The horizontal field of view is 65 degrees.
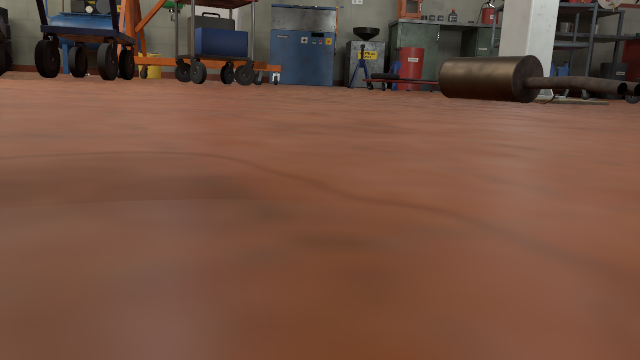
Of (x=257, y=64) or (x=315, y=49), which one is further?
(x=315, y=49)

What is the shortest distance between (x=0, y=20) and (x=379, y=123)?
265.5 centimetres

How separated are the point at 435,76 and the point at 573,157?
20.959ft

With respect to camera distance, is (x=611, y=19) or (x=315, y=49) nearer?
(x=315, y=49)

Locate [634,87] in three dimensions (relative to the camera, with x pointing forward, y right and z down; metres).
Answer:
(1.729, 1.088, -0.320)

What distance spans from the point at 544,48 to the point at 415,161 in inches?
109.47

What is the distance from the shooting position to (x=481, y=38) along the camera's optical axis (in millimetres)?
6453

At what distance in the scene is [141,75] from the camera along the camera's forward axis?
191.36 inches

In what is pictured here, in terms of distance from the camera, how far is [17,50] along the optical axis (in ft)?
21.839

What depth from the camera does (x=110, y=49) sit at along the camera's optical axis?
2.872m

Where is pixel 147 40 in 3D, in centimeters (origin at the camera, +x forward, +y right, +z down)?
(675.0, -233.0, -188.4)

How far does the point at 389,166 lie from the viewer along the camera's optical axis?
0.309 metres

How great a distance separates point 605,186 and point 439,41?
719.7 cm

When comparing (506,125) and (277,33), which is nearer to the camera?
(506,125)

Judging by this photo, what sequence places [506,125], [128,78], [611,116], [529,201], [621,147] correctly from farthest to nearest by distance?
[128,78], [611,116], [506,125], [621,147], [529,201]

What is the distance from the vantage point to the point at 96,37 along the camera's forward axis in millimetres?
3015

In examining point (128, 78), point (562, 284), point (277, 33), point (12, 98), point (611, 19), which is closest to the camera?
point (562, 284)

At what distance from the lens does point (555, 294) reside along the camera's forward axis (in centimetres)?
12.4

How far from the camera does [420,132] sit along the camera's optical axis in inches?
21.61

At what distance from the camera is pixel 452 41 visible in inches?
277.42

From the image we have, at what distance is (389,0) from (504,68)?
513.2 cm

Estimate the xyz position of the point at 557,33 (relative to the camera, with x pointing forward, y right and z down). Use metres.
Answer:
(6.252, 2.971, -1.832)

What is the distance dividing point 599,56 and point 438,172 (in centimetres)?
820.0
